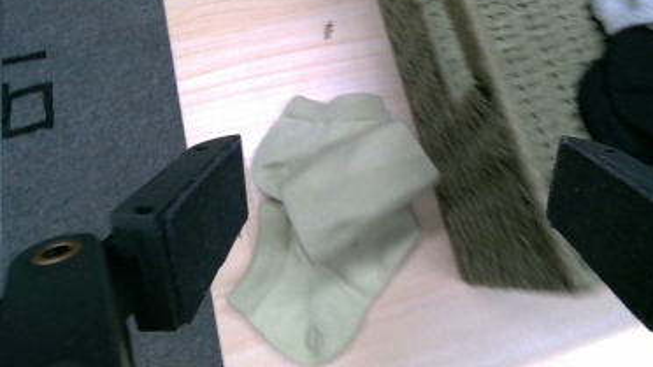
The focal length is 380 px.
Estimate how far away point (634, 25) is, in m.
0.267
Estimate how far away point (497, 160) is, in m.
0.156
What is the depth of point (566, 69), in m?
0.276
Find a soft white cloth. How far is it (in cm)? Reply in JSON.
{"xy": [348, 174], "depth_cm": 19.8}
